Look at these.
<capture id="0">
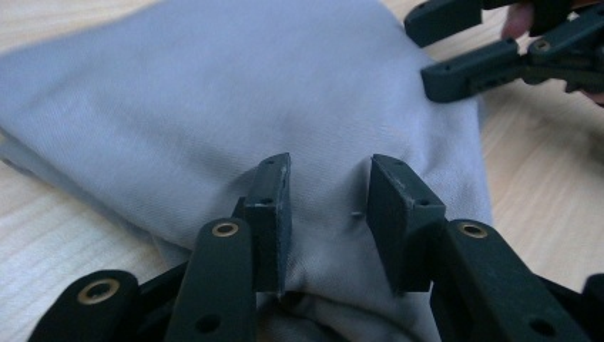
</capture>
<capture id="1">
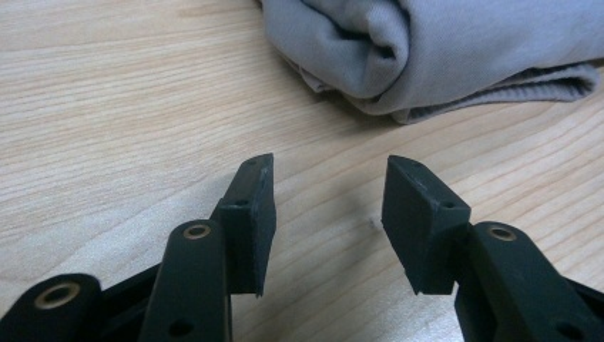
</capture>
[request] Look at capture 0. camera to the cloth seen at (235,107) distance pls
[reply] about 12.5 cm
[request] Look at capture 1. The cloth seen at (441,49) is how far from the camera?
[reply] about 9.2 cm
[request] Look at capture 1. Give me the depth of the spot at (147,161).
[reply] about 11.6 cm
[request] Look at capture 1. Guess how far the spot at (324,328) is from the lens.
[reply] about 9.6 cm
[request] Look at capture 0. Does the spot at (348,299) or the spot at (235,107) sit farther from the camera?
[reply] the spot at (235,107)
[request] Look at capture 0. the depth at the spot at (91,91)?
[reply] about 11.3 cm
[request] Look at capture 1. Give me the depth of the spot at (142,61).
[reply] about 13.8 cm
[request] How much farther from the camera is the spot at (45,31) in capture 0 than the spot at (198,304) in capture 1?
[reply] 10.6 cm
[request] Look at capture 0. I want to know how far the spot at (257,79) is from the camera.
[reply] about 14.1 cm
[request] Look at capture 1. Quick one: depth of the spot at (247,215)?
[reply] about 7.0 cm
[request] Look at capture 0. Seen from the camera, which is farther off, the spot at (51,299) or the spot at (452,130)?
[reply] the spot at (452,130)
